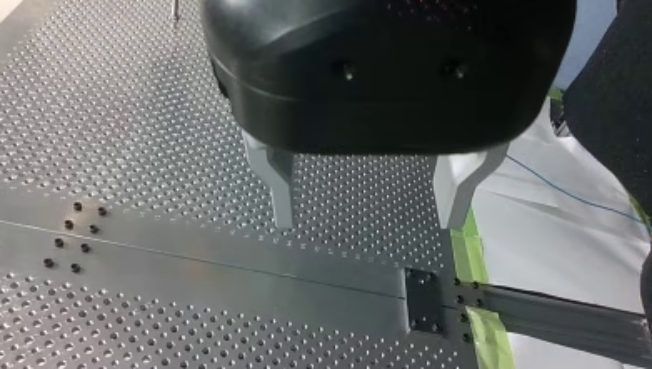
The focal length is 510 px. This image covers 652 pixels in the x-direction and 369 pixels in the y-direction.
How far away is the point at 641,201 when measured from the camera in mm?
1018

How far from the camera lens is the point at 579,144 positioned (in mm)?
1137

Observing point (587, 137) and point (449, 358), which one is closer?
point (449, 358)

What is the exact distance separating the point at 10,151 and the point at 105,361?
0.338m

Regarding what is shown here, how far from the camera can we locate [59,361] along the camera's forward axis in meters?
0.520

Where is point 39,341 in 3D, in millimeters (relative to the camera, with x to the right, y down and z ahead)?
(-300, 164, 529)

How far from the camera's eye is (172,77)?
2.920 feet

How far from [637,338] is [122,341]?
73.5cm

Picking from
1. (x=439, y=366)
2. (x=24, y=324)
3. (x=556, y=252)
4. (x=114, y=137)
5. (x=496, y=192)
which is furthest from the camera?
(x=496, y=192)

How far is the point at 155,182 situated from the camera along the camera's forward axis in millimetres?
718

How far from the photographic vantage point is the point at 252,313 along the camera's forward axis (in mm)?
616

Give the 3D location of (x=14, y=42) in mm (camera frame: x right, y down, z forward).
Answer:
(-511, -232, 843)

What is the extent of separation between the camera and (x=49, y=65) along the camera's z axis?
32.54 inches

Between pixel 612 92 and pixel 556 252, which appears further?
pixel 612 92

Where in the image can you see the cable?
(567,194)

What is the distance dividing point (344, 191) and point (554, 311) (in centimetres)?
36.7

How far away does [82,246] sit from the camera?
0.618 meters

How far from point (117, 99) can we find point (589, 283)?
81.7cm
